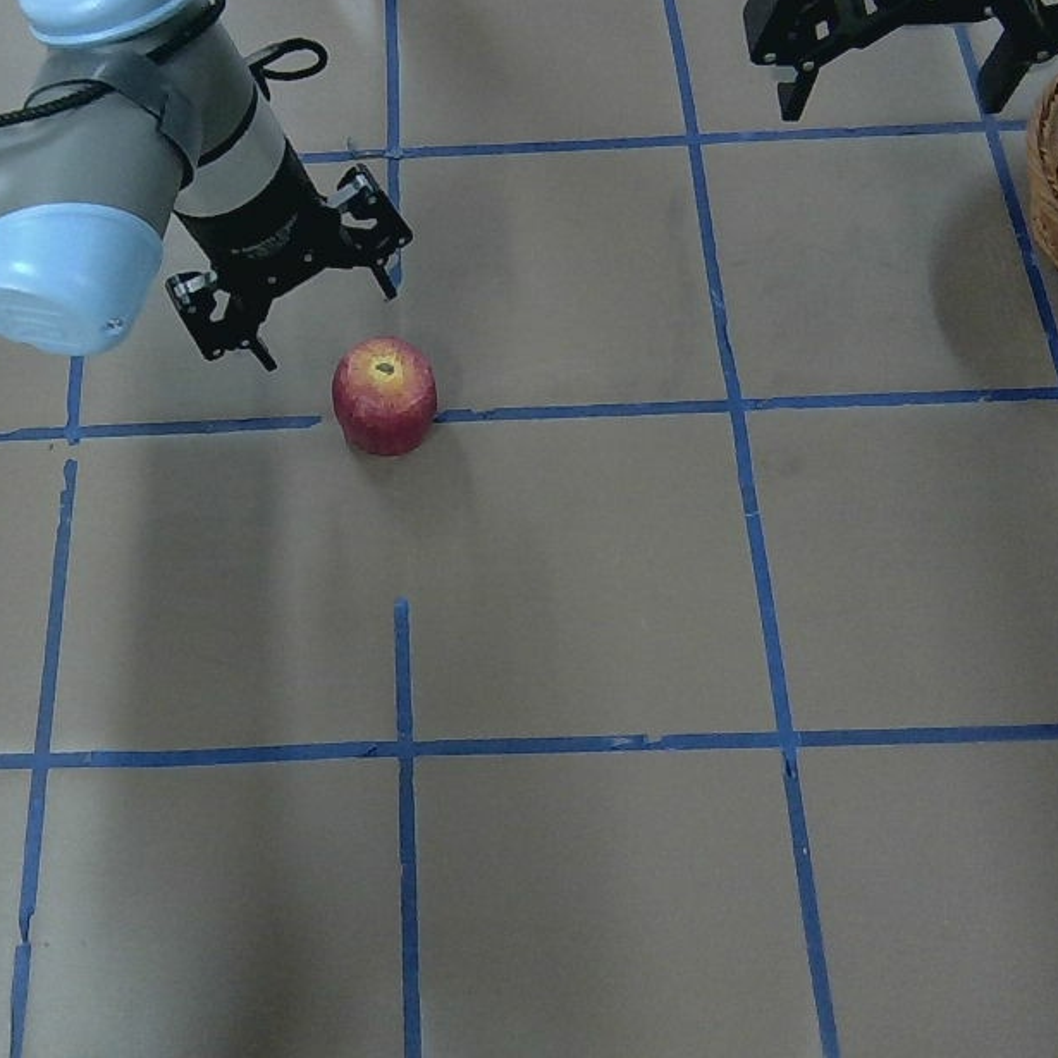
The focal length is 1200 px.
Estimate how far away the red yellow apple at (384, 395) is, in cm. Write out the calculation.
True size ≈ 7.3 cm
Edge pixels: (332, 395), (437, 395)
Size in the image = 437 − 332 = 105 px
Depth = focal length × true size / size in the image = 1200 × 7.3 / 105 = 83.4 cm
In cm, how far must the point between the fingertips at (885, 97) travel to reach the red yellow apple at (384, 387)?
37.4
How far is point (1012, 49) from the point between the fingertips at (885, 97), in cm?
5.5
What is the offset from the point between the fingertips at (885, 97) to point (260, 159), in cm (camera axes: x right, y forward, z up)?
-29.9, 5.4, -1.7
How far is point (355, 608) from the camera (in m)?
0.828
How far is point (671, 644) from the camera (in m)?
0.802
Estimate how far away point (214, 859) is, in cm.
76.6
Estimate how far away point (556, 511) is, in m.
0.847
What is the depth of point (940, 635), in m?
0.798
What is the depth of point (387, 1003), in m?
0.720
